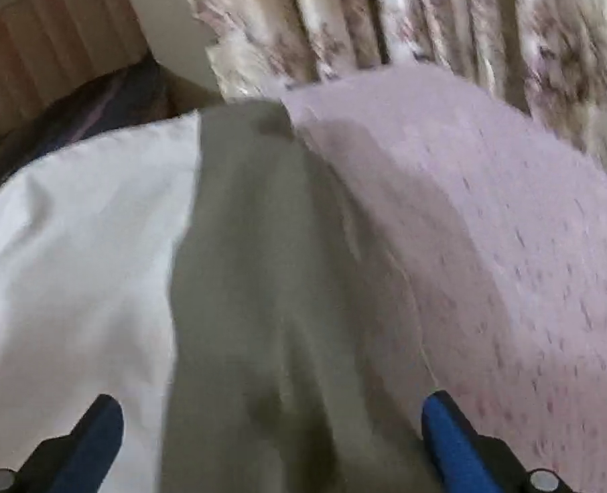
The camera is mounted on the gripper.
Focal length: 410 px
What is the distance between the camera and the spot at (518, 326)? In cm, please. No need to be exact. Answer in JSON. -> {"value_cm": 18}
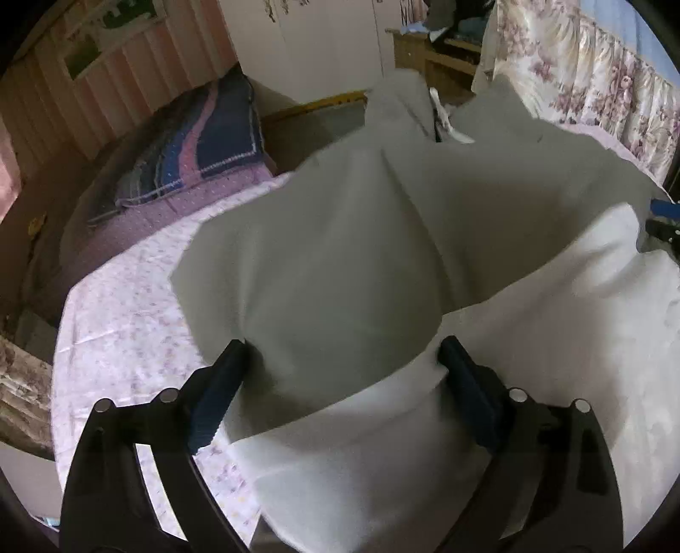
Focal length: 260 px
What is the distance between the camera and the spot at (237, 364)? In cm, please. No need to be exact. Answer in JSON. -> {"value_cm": 10}
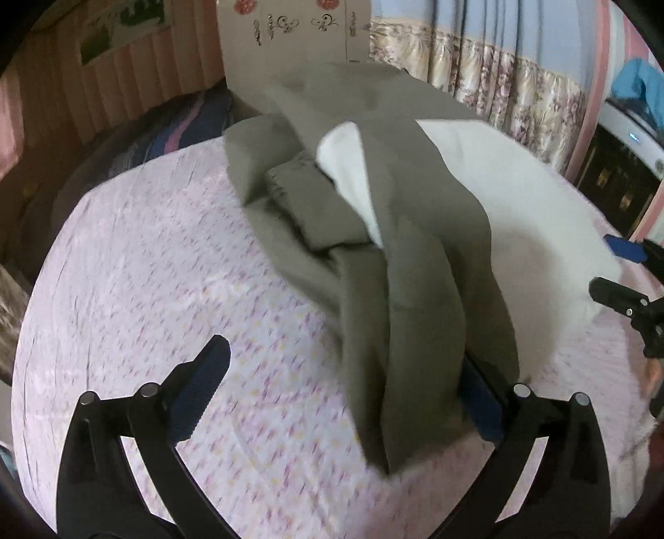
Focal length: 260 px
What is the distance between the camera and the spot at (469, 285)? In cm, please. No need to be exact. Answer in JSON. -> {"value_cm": 10}
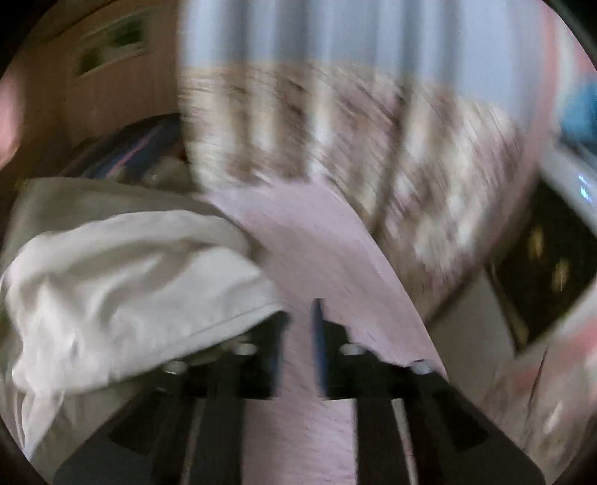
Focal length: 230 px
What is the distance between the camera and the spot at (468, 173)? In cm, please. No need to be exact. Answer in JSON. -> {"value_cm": 41}
